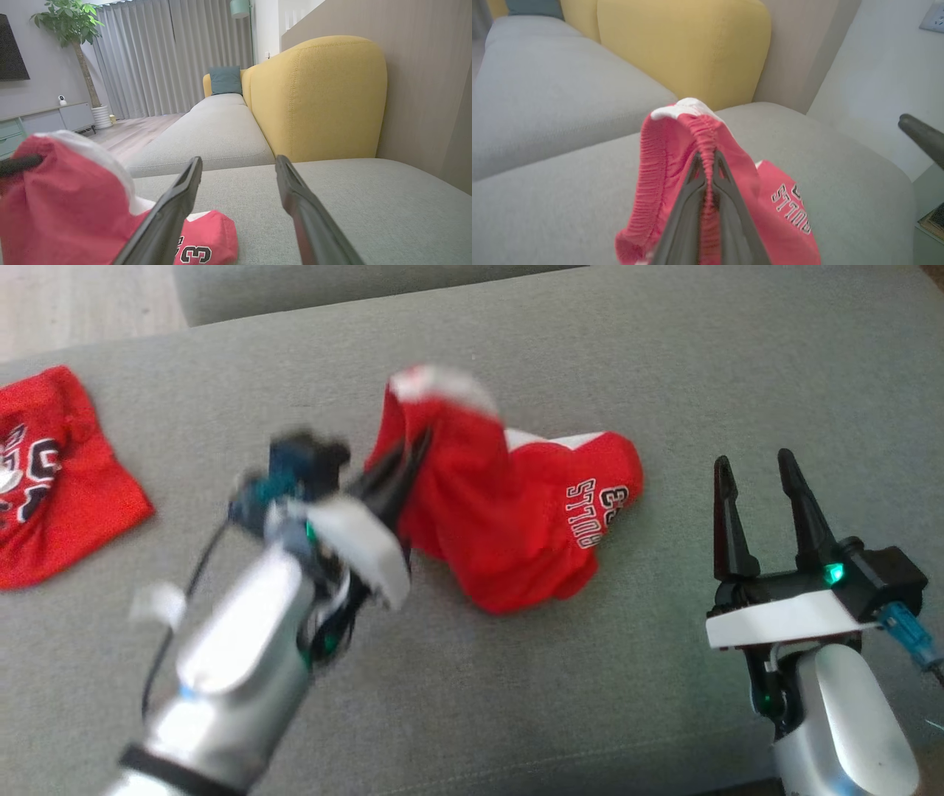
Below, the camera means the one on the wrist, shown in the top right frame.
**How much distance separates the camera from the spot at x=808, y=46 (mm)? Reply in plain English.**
In camera coordinates, the spot at x=808, y=46 has a depth of 618 mm.

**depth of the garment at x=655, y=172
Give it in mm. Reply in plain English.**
The distance between the lens and the garment at x=655, y=172 is 128 mm.

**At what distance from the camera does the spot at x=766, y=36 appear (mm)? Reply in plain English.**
The camera sees the spot at x=766, y=36 at a depth of 636 mm.

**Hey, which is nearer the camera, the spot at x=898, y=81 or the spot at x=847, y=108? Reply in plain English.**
Checking the spot at x=898, y=81 against the spot at x=847, y=108, the one with less depth is the spot at x=898, y=81.

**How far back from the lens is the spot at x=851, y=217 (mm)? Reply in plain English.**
From the lens, the spot at x=851, y=217 is about 284 mm away.

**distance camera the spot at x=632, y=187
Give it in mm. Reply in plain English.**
The spot at x=632, y=187 sits 253 mm from the camera.

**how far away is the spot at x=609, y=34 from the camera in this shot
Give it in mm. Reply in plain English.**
The distance from the camera to the spot at x=609, y=34 is 1052 mm.

